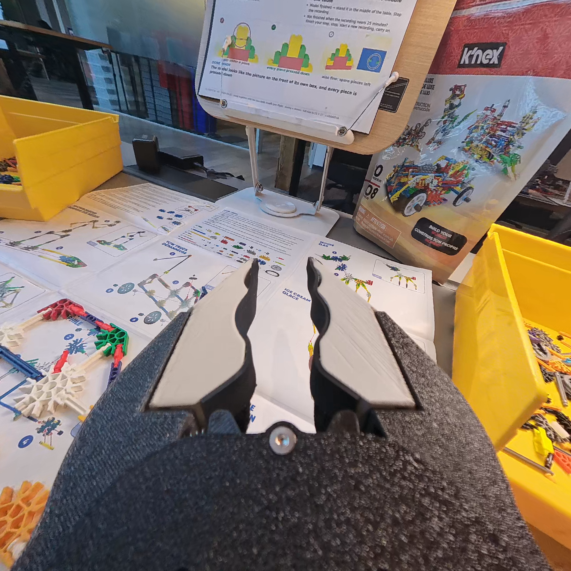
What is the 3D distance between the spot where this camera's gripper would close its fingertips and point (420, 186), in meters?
0.317

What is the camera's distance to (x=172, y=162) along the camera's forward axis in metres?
0.604

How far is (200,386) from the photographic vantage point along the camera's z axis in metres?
0.067

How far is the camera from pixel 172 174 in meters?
0.561

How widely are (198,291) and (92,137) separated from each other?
0.367 metres

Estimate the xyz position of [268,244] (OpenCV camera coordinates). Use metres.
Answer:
(-0.027, -0.066, 0.379)

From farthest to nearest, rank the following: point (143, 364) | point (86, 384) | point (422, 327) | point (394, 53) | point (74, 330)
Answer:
point (394, 53) → point (422, 327) → point (74, 330) → point (86, 384) → point (143, 364)

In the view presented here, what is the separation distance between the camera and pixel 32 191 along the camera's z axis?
0.301 m

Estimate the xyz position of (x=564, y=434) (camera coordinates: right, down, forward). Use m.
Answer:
(0.227, 0.121, 0.195)

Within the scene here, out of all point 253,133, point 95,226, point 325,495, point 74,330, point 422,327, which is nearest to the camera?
point 325,495

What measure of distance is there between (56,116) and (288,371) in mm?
656

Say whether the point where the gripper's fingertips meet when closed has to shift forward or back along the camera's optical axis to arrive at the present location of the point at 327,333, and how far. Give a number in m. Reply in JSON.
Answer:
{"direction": "back", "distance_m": 0.069}

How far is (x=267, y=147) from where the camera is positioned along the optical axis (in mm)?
4207

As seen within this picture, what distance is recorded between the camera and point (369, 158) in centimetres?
201.8

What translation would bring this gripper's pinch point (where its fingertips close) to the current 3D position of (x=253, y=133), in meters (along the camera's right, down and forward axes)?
(-0.056, -0.254, 0.269)

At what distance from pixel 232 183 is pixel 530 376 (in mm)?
607

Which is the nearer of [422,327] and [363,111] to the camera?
[422,327]

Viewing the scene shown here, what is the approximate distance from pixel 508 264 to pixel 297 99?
367 mm

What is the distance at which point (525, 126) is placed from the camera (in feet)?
0.849

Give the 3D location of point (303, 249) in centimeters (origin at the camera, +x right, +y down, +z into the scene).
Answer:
(2.8, -5.7, 37.8)

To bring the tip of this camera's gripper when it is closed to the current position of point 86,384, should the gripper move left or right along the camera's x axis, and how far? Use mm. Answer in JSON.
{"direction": "left", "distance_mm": 149}

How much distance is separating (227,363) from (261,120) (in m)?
0.392

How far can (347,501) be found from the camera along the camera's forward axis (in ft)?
0.141

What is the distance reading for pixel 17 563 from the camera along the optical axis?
1.56 inches

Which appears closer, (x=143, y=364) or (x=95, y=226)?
(x=143, y=364)

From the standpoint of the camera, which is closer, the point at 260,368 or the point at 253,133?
the point at 260,368

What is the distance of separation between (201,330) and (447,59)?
0.454 m
